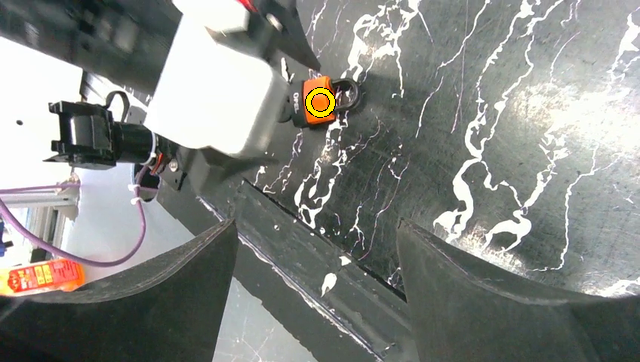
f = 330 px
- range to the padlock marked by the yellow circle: 31.9 centimetres
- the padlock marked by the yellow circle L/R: right
